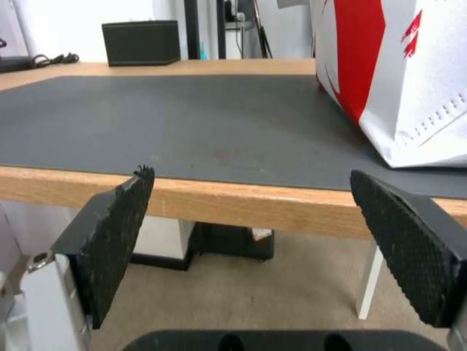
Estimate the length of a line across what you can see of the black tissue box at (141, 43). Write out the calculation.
Actual size ≈ 22.7 cm
Opposite edges: (106, 45), (178, 41)
Size in pixels = √((178 − 106)² + (45 − 41)²) = 72 px
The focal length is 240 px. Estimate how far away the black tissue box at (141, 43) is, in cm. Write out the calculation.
Distance from the camera = focal length × actual size ÷ size in pixels = 240 × 22.7 ÷ 72 = 75.7 cm
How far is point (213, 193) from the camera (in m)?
0.207
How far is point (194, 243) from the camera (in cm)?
124.6
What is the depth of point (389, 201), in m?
0.096
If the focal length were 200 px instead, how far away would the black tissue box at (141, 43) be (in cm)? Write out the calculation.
Distance from the camera = focal length × actual size ÷ size in pixels = 200 × 22.7 ÷ 72 = 63.1 cm
